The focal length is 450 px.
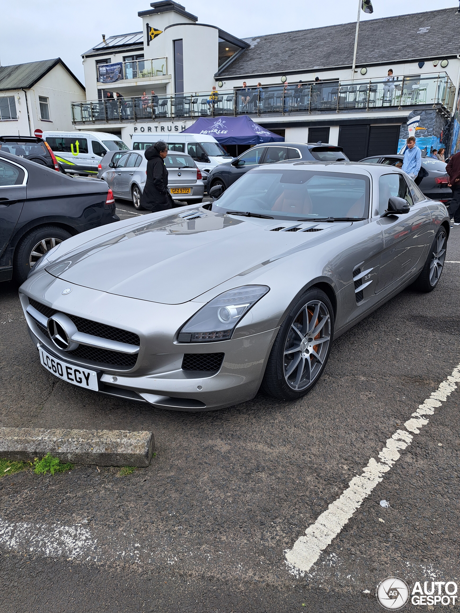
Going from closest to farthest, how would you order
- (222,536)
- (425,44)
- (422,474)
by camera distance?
(222,536)
(422,474)
(425,44)

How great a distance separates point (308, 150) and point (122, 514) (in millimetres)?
10436

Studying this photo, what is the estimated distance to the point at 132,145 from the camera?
58.1 ft

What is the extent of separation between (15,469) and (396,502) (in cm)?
187

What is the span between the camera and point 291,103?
77.5 ft

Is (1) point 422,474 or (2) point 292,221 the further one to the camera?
(2) point 292,221

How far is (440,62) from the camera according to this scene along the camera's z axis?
2298cm

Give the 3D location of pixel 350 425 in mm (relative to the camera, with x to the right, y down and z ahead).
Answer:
(718, 712, 2703)

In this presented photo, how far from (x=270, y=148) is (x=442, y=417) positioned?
400 inches

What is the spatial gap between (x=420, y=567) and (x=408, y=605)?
0.59 feet

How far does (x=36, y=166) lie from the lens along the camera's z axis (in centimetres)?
508

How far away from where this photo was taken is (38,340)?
9.44 ft

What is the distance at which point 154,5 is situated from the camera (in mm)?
30844

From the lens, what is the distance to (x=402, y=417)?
2.79 metres

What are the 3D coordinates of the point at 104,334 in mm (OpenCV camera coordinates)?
(-690, 156, 2480)

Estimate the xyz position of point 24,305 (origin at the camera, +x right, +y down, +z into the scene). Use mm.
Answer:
(-1391, -7, 3055)

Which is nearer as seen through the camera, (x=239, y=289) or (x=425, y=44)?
(x=239, y=289)

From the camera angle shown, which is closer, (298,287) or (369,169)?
(298,287)

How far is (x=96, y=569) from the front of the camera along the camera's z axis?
5.74ft

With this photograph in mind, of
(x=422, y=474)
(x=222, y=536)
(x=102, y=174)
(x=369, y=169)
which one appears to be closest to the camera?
(x=222, y=536)

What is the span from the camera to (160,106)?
1062 inches

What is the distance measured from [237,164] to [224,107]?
544 inches

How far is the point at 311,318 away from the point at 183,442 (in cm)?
112
